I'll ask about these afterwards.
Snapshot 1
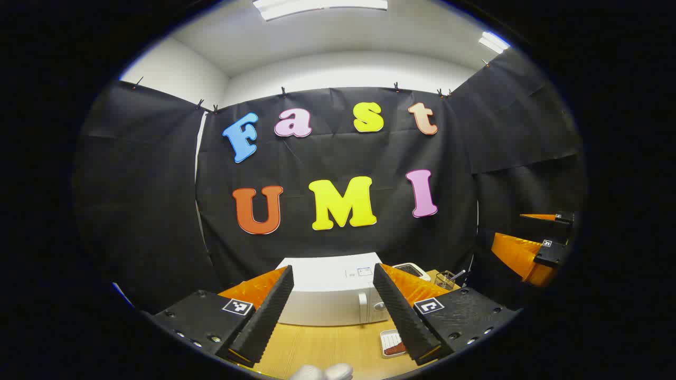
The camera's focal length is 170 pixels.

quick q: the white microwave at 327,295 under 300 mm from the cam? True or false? false
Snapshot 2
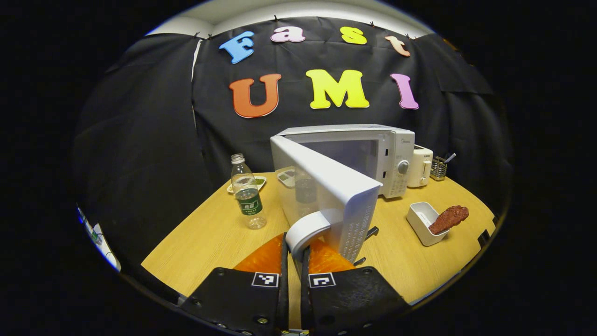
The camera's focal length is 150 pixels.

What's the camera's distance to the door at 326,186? 107 mm
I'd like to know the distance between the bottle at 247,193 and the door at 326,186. 262 mm
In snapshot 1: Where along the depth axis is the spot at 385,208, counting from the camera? 878 mm
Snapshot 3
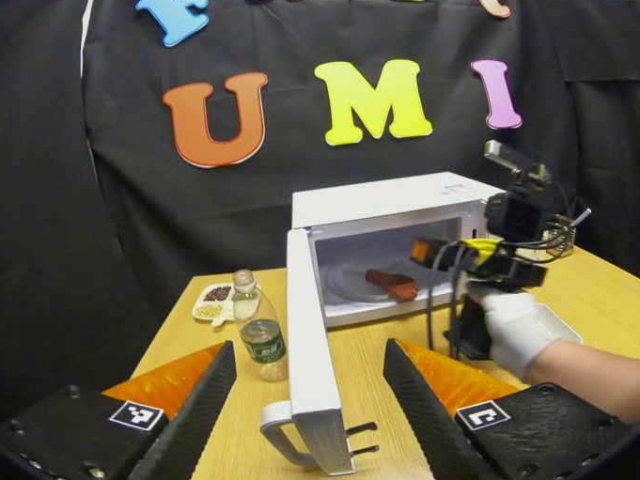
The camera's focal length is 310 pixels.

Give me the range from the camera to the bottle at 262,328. 391 mm
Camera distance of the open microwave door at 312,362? 183 mm
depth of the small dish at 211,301 642 mm
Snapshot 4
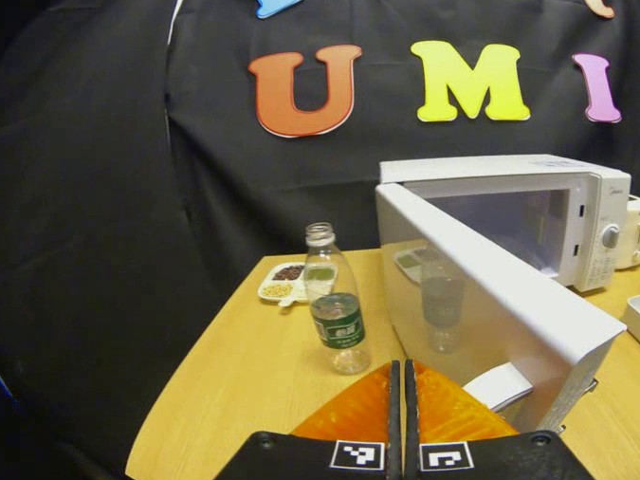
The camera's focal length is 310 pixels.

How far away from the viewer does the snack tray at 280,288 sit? 588 mm
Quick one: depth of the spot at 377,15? 635 mm
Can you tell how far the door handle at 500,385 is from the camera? 101 mm
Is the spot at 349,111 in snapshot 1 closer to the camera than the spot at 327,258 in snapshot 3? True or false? false
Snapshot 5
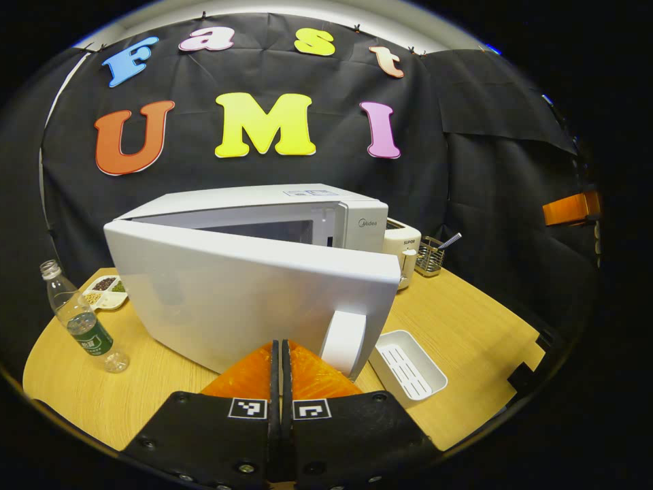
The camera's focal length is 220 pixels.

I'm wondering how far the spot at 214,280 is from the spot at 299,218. 175 mm
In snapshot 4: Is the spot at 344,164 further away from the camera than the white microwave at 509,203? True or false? true
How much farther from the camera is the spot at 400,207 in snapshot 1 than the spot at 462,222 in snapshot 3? 381 mm
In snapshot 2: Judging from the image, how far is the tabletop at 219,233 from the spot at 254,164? 547 mm
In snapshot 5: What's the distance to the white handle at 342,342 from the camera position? 115 mm
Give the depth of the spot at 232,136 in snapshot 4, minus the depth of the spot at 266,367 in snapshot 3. 350 mm
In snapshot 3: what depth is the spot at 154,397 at 85 mm
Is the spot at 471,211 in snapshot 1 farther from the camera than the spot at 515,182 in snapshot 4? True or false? true
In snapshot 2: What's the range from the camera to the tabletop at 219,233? 335 mm
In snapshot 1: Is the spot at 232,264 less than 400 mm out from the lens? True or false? false
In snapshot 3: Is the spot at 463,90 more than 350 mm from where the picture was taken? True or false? true
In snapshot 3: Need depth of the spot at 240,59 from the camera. 702 mm
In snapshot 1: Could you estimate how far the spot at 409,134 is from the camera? 899 mm
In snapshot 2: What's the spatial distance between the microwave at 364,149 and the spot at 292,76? 613 mm
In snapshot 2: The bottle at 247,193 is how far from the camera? 326 mm
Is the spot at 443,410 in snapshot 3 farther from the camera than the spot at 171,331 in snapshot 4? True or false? false
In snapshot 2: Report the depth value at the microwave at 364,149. 485 mm
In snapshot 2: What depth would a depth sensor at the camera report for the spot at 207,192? 811 mm
